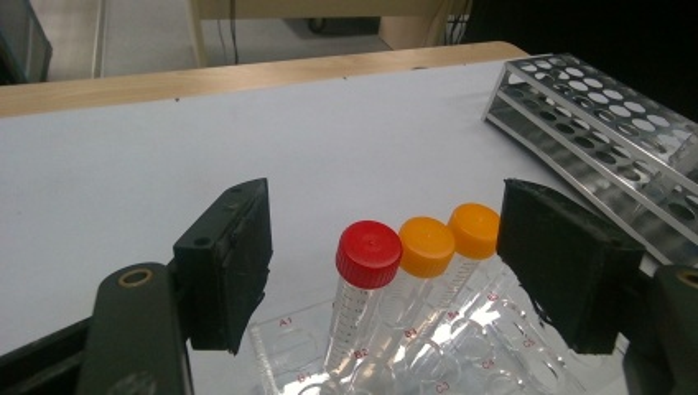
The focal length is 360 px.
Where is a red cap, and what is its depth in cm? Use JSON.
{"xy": [369, 250], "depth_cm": 11.3}
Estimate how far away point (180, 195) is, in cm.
28.6
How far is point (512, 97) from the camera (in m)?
0.383
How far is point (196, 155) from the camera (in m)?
0.321
